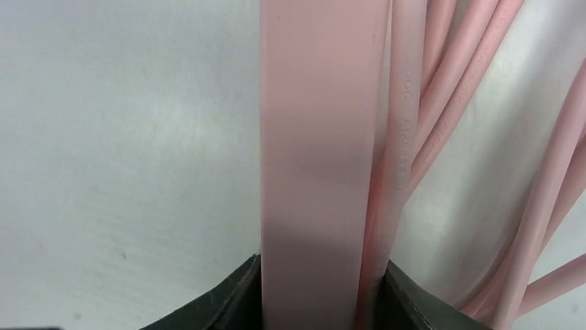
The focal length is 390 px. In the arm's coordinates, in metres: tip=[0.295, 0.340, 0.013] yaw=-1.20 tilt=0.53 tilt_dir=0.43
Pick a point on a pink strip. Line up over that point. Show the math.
Pink strip: at (323, 25)
Where the gripper would land: (320, 266)
Offset right in the image: about 0.003 m
Offset up in the image: about 0.079 m
Image right, in the arm's axes = (cos(yaw), sin(yaw)) = (cos(-1.20), sin(-1.20)) = (0.362, -0.932)
Image up, in the arm's axes = (-sin(yaw), cos(yaw)) = (0.932, 0.362)
Move = offset right * image right + offset up * image up = 0.003 * (0.362, -0.932) + 0.079 * (0.932, 0.362) = (0.075, 0.026) m
Target = tip + move = (0.295, 0.340) + (0.075, 0.026) = (0.370, 0.366) m
Length of the move = sqrt(0.075^2 + 0.026^2) = 0.079 m
Lined up before moving (within 0.02 m)? 0.079 >= 0.02, so no
